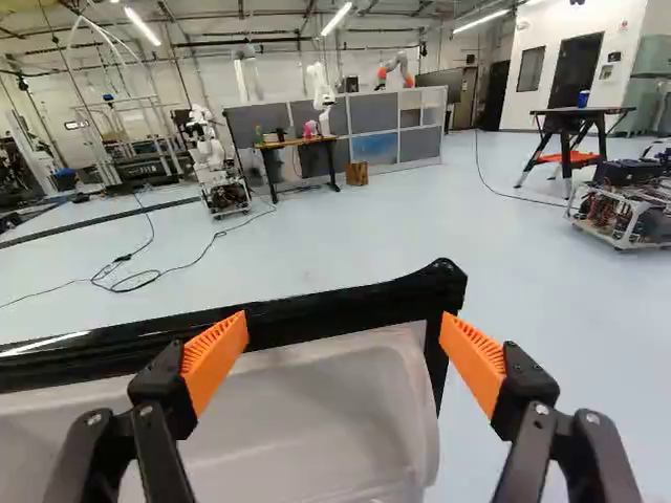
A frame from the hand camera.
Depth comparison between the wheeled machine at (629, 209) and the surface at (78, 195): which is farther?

the surface at (78, 195)

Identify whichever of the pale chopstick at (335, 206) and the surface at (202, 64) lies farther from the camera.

No pale chopstick in view, so I can't say.

